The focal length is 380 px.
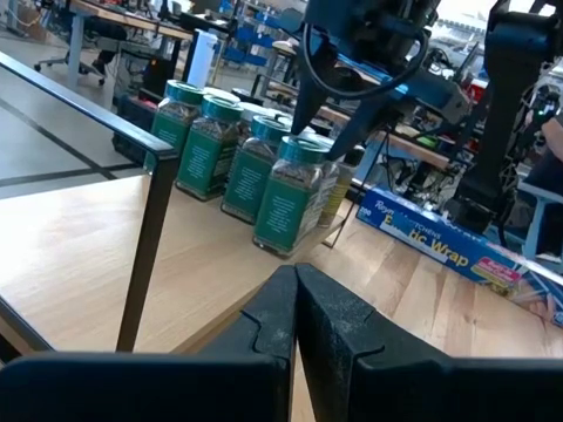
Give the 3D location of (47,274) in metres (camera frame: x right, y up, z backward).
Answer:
(-0.159, -0.044, -0.247)

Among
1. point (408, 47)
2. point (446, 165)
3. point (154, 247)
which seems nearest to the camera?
point (154, 247)

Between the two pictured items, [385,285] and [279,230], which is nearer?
[279,230]

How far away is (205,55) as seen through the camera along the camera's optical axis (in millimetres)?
2341

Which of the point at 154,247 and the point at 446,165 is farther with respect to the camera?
the point at 446,165

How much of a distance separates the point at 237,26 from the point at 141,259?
3938mm

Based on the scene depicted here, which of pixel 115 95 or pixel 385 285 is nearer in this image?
pixel 385 285

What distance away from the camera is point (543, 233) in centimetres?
210.5

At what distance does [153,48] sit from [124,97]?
1.25m

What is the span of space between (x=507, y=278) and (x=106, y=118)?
2.063 feet

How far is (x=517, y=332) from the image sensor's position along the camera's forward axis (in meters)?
0.52

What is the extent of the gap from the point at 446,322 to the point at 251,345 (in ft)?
1.56

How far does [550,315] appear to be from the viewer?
1.884 ft

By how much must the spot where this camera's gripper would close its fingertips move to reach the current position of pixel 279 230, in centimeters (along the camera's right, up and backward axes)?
(-0.5, 0.1, -27.2)

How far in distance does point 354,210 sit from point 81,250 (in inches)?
20.55

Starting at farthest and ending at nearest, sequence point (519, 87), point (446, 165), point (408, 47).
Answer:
point (446, 165) → point (519, 87) → point (408, 47)

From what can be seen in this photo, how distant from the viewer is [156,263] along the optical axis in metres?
0.30

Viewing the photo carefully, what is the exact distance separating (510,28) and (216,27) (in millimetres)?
3428

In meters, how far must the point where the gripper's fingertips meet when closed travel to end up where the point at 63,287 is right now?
0.20

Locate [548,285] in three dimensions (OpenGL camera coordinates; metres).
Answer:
(0.386, -0.108, -0.573)

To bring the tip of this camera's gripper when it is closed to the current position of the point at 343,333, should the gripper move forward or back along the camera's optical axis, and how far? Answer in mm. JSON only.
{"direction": "back", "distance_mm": 45}

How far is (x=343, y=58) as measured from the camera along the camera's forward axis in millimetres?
335

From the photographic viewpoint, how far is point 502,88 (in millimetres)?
510

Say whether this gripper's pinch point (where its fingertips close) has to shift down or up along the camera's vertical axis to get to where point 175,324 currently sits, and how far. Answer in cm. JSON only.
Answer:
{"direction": "down", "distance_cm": 5.8}

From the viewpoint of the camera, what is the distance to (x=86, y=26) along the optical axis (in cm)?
309.2

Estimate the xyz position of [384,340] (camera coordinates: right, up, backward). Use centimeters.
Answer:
(1.7, -2.1, -6.3)

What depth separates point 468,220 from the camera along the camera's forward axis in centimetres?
65.9
